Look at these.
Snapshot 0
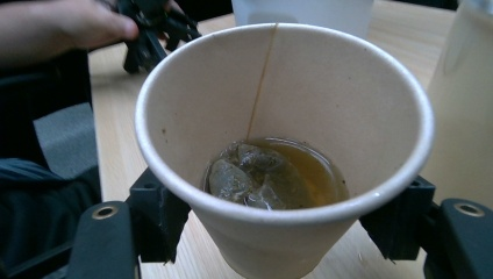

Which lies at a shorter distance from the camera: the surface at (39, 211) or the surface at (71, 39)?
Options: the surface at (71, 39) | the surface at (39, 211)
the surface at (39, 211)
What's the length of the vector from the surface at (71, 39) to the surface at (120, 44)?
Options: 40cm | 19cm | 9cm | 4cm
19cm
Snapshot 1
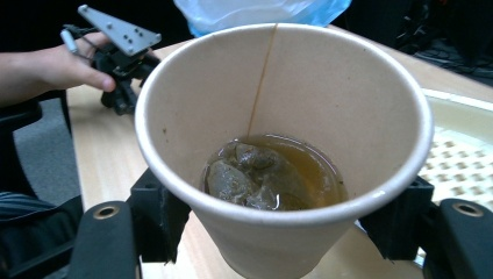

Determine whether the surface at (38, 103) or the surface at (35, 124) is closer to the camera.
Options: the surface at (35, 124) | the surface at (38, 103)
the surface at (38, 103)
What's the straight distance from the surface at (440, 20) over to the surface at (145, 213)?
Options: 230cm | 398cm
230cm
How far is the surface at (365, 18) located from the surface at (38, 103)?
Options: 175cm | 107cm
175cm
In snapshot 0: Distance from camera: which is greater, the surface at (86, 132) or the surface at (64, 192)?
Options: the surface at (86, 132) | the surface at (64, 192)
the surface at (86, 132)
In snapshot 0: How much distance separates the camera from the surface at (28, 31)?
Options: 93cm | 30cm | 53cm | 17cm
30cm
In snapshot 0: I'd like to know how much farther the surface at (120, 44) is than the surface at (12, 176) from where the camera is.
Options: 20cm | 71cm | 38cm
20cm
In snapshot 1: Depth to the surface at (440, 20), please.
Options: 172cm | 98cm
172cm
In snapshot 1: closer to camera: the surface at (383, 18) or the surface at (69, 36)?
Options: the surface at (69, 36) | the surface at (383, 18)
the surface at (69, 36)
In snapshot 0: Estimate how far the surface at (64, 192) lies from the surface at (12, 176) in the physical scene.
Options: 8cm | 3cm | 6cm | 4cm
6cm
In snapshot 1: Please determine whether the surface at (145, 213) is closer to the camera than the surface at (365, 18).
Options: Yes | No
Yes
